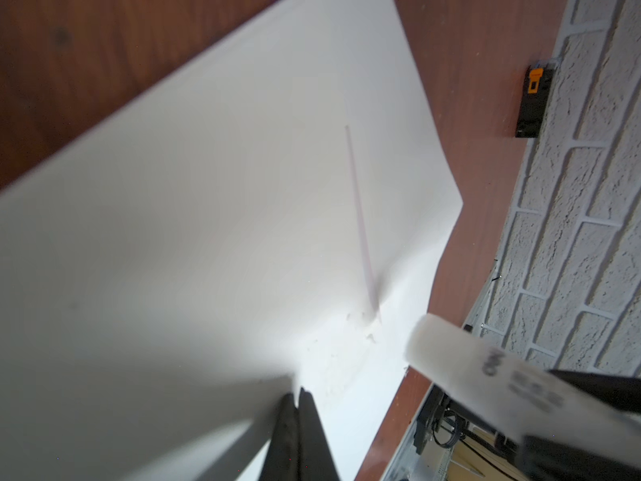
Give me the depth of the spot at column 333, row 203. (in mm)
84mm
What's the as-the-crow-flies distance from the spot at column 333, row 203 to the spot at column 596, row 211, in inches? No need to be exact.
24in
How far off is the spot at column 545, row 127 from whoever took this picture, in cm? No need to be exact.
50cm
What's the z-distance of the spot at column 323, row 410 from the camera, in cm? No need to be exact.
12cm
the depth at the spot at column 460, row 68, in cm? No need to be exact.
15cm
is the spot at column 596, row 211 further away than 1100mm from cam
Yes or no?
no
